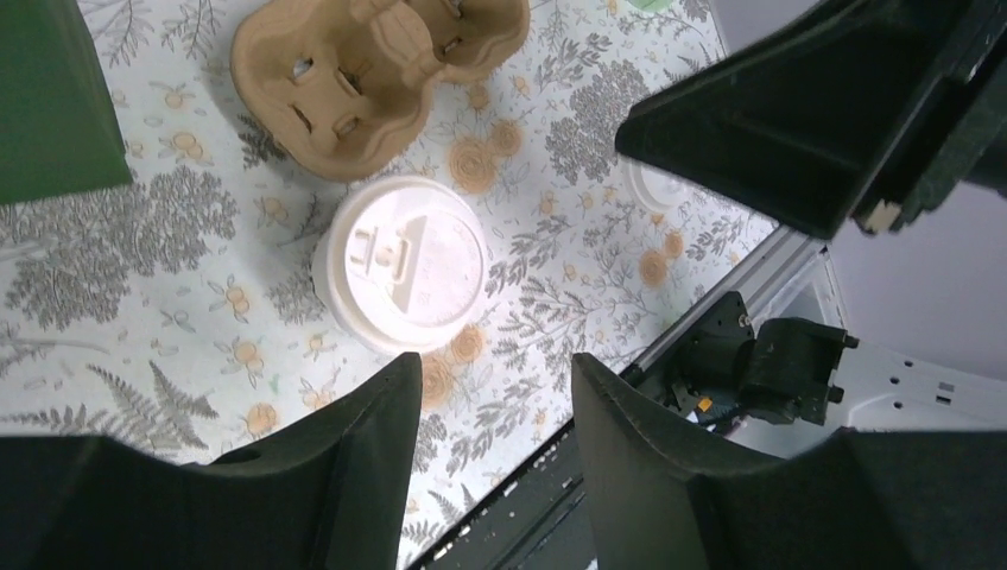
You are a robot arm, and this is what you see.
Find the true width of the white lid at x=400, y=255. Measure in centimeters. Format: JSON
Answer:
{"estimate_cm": 8.1}
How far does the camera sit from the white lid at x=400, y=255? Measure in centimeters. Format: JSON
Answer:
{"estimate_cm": 25.0}
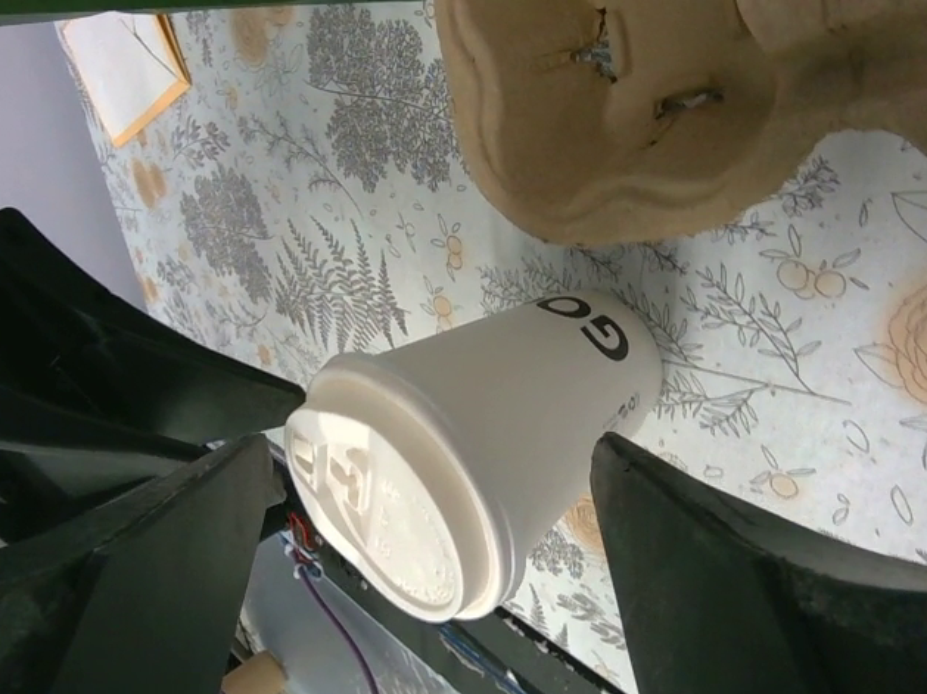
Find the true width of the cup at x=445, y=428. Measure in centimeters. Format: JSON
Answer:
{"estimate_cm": 7.5}
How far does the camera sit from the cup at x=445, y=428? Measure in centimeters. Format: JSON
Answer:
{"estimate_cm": 16.8}
